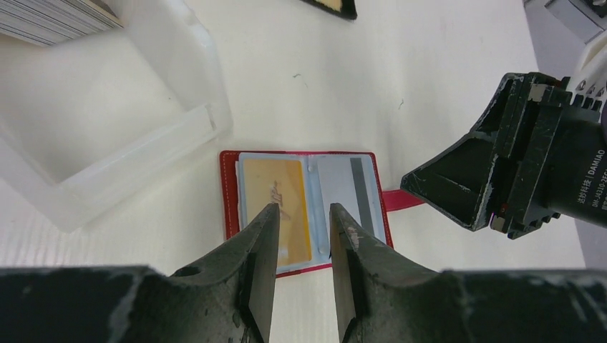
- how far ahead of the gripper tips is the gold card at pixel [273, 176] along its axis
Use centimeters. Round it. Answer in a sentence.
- Projected onto the approach axis, the distance from the fingertips to the gold card at pixel [273, 176] comes to 8 centimeters.
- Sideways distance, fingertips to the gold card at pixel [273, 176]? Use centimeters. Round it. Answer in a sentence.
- In the left-right direction, the gold card at pixel [273, 176] is displaced from the claw by 3 centimeters to the left.
